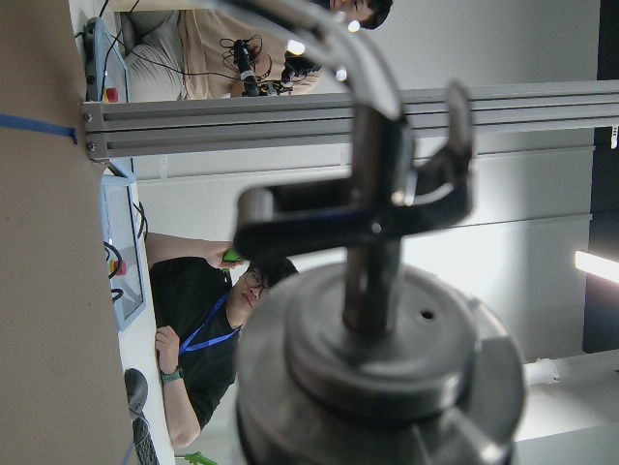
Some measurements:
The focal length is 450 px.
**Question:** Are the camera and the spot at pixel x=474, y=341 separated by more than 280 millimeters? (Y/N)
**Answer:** N

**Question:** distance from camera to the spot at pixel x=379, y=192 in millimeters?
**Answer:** 134 millimeters

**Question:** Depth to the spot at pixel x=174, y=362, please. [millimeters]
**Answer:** 1277 millimeters

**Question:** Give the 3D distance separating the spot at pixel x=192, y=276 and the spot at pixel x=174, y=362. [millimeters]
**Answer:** 268 millimeters

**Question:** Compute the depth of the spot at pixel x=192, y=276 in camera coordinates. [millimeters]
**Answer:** 1409 millimeters

